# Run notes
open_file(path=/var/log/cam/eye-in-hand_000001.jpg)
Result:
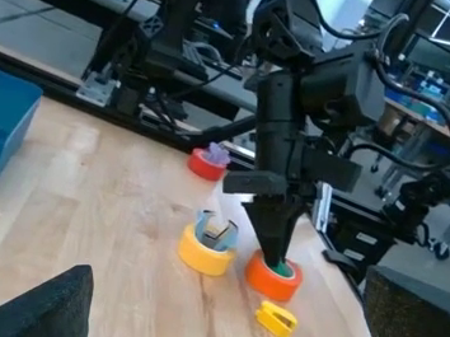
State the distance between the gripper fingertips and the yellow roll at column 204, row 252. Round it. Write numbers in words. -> thirteen inches
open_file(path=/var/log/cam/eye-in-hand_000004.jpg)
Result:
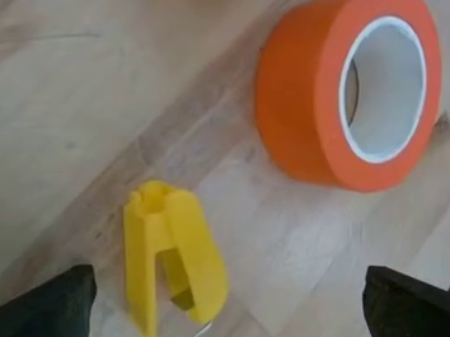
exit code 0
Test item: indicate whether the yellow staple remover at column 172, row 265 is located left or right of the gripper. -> left
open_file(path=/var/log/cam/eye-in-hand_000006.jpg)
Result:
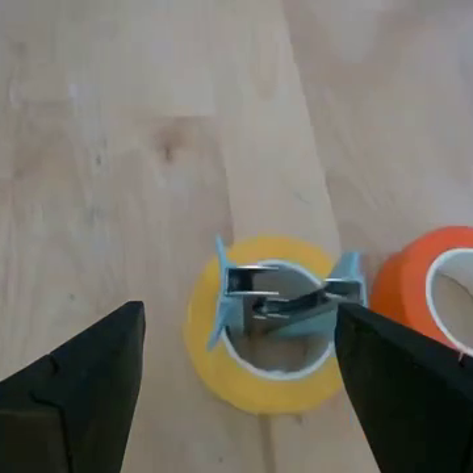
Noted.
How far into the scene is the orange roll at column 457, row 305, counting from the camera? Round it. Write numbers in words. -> seven inches
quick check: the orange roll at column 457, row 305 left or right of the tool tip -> right
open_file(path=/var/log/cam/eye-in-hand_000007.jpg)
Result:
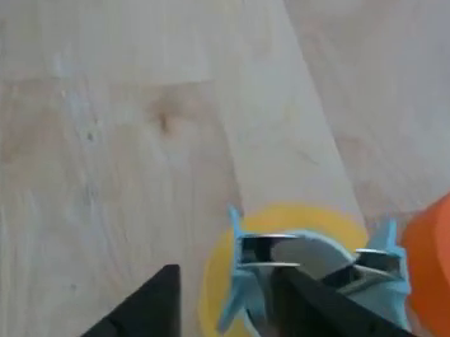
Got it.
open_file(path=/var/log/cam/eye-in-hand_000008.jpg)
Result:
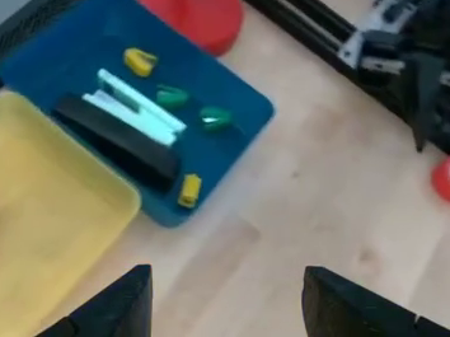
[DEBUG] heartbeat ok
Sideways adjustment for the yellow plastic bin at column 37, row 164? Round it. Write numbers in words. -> left: seven inches
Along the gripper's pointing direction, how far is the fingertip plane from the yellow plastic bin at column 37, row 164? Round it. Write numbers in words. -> fourteen inches
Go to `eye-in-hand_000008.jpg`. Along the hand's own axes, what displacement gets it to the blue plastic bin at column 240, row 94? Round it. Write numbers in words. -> right: two inches; up: one inch; forward: sixteen inches
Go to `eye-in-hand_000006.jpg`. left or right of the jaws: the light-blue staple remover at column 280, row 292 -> right
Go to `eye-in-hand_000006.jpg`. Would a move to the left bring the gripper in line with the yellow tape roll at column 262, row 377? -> no
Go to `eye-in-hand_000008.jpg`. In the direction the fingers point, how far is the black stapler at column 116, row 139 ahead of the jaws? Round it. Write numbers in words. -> thirteen inches
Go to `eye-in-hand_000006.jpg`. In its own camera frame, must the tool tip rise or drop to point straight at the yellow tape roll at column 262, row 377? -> down
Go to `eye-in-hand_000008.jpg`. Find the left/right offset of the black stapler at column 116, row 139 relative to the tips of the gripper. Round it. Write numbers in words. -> left: three inches
